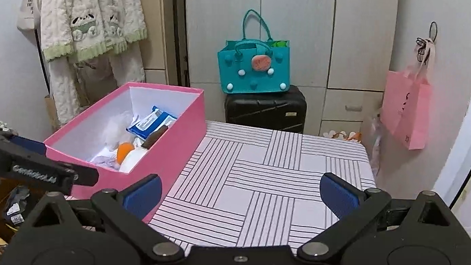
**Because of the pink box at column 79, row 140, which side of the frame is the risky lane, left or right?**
left

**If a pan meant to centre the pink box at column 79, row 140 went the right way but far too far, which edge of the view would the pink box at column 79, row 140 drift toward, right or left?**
right

